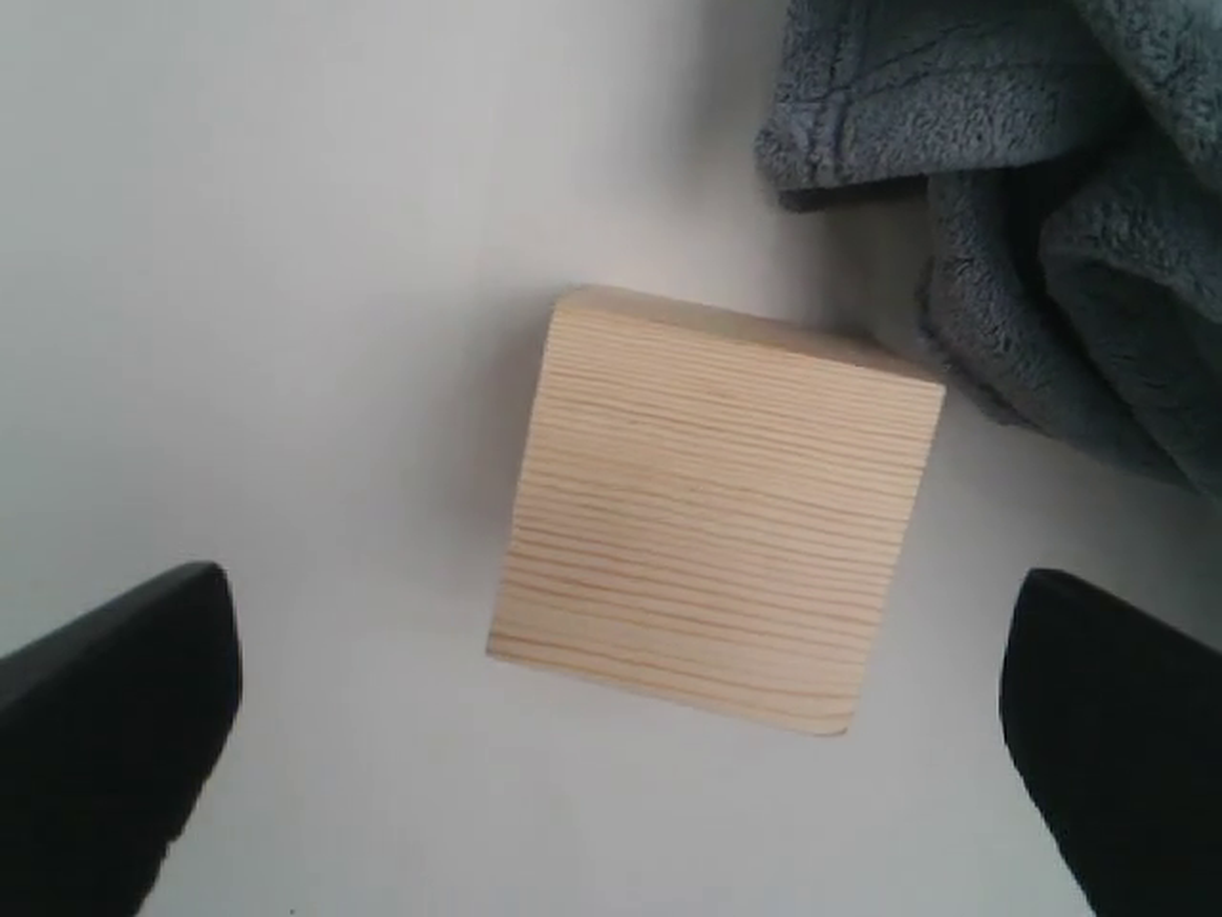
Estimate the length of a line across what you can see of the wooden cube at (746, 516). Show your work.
Actual size: about 7.7 cm
Edge pixels: (523, 462), (898, 553)
Apparent size = sqrt((898 - 523)^2 + (553 - 462)^2) = 386 px
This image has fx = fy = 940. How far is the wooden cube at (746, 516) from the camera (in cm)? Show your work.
Depth = focal length * actual size / apparent size = 940 * 7.7 / 386 = 18.8 cm
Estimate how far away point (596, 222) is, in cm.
26.2
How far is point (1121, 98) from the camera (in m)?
0.169
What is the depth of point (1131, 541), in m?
0.265
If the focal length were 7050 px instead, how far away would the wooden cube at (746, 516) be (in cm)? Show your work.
Depth = focal length * actual size / apparent size = 7050 * 7.7 / 386 = 140.6 cm
